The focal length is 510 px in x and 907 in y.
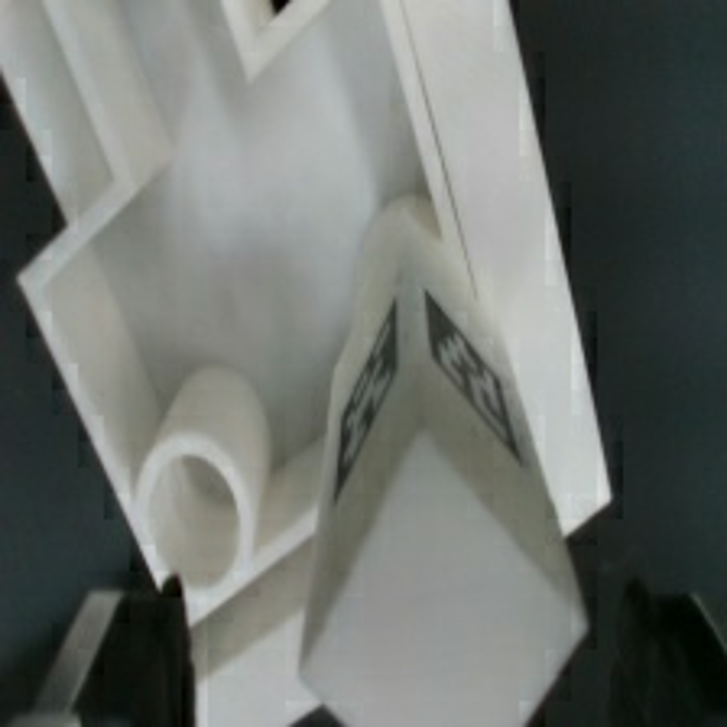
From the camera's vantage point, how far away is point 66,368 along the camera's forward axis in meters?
0.14

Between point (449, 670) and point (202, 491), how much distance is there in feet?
0.39

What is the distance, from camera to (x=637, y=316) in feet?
0.53

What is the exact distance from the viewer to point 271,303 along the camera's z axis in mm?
161

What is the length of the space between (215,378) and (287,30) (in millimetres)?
70

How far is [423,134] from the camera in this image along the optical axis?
0.402ft

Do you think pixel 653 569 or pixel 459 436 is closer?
pixel 459 436

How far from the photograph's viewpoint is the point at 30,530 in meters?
0.18

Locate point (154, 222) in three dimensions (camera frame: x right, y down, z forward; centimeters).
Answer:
(-6.5, -2.3, 15.6)

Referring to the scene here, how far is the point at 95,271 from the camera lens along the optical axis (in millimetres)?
156

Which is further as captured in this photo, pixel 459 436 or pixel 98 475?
pixel 98 475

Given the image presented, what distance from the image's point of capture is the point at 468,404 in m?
0.09

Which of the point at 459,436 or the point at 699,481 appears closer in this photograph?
the point at 459,436

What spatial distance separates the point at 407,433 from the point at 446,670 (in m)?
0.02

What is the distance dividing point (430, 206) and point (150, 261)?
86mm

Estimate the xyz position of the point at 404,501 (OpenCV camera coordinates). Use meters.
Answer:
(0.005, 0.011, 0.070)

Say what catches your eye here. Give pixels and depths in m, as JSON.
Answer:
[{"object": "rounded white peg", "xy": [202, 488], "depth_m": 0.175}, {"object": "tagged block", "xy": [439, 488], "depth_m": 0.069}, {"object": "flat white panel", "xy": [228, 277], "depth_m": 0.159}]

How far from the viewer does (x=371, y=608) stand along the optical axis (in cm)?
7.4
